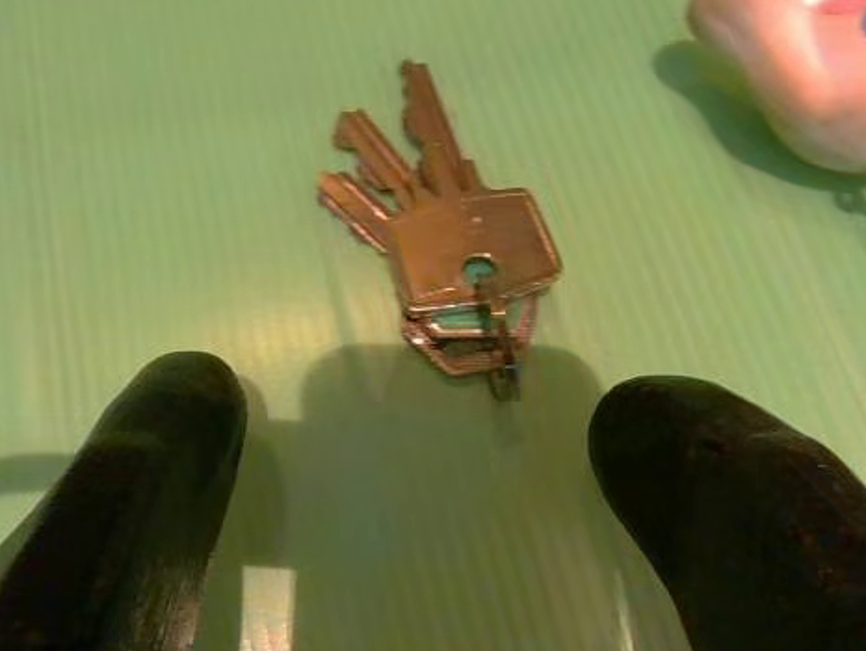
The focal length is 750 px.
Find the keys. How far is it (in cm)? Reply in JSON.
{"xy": [439, 240], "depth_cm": 12.8}
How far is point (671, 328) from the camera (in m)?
0.130
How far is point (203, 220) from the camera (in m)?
0.139
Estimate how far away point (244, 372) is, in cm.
13.0
